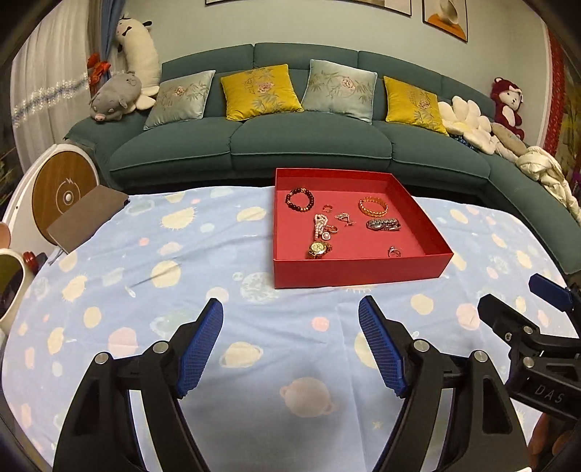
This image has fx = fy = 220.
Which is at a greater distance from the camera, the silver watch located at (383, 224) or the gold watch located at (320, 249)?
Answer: The silver watch.
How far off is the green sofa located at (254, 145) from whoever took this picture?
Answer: Roughly 0.848 m.
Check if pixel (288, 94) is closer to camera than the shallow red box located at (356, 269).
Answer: No.
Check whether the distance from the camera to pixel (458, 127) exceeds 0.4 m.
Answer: Yes.
